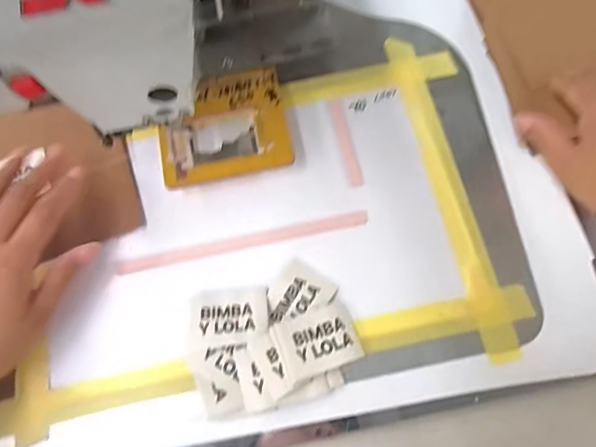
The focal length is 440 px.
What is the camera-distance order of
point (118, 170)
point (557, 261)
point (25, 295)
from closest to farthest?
point (25, 295)
point (557, 261)
point (118, 170)

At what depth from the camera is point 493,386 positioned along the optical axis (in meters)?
0.31

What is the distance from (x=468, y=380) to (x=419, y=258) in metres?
0.09

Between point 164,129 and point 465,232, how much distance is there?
25.2 centimetres

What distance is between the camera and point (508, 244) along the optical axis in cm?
33.7

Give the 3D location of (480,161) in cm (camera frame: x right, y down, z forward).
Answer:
(14.9, -5.1, 36.0)

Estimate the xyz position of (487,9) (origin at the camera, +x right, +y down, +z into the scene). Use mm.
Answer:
(174, -197, 394)

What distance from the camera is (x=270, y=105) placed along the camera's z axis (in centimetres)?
35.8

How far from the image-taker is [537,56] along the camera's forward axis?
0.37 metres

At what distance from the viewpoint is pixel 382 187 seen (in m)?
0.35

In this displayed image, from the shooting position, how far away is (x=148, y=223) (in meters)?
0.35

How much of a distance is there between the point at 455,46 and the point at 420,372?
285mm

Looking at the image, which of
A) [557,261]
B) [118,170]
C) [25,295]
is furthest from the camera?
[118,170]

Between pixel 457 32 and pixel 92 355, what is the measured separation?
0.41 m

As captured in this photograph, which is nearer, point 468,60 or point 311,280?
point 311,280

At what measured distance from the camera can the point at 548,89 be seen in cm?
35.1

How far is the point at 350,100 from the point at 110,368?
28.9cm

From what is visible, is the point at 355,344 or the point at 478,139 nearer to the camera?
the point at 355,344

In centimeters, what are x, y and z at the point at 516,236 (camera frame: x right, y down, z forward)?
(16.6, 0.9, 33.8)

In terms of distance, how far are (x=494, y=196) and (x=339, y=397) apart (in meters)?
0.20

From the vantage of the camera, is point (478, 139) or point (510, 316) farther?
point (478, 139)

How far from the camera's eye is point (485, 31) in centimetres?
39.1

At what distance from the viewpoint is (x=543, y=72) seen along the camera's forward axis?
35.9cm
